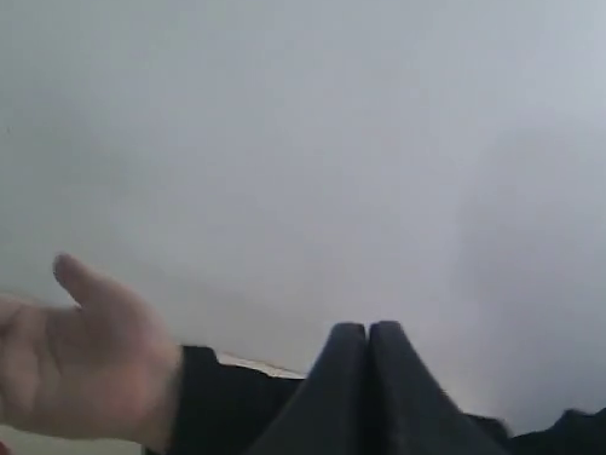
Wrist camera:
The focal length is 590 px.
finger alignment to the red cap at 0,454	8.3 inches to the left, then 7.4 inches down
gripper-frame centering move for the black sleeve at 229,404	3.2 inches to the left, then 7.1 inches down
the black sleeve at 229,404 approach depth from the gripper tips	8.4 inches
